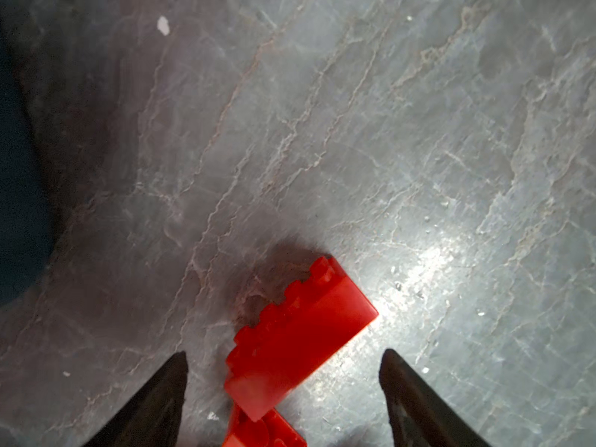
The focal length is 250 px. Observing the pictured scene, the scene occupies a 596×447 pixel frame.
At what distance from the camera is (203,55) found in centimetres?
11.3

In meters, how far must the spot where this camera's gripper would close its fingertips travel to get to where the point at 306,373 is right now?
0.01

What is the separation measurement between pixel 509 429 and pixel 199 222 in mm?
189

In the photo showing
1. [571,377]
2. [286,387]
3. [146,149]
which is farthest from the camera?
[571,377]

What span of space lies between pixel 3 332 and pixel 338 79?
8.15 inches

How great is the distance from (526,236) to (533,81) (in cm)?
6.7

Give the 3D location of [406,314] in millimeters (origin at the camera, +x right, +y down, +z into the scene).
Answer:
(54, 42, 130)

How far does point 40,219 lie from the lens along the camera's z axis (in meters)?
0.10

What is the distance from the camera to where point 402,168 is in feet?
0.40

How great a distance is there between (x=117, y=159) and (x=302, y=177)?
0.09 m

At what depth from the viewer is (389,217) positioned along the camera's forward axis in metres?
0.12

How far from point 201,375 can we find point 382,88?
160mm

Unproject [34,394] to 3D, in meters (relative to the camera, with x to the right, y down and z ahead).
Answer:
(-0.141, 0.085, 0.126)

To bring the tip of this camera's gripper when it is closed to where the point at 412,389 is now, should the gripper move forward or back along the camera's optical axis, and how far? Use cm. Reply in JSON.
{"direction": "back", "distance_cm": 1.9}

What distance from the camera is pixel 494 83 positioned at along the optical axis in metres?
0.12

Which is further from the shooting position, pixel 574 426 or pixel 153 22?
pixel 574 426

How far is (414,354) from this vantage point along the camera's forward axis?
0.433 feet

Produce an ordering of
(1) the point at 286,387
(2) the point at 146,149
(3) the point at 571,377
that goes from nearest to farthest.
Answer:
1. (1) the point at 286,387
2. (2) the point at 146,149
3. (3) the point at 571,377

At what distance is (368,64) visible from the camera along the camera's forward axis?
0.382ft

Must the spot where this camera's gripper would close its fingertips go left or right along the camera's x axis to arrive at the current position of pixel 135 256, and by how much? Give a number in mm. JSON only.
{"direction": "left", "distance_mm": 75}

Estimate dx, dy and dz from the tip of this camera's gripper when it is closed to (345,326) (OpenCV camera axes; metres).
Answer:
(0.024, -0.015, 0.001)

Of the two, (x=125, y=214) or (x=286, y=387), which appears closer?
(x=286, y=387)

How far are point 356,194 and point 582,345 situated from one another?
0.14m

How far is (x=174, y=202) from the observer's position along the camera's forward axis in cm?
11.9

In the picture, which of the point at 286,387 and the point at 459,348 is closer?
the point at 286,387

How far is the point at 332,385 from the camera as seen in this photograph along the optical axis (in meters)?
0.13

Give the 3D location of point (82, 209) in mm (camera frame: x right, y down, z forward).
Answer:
(-106, -6, 118)
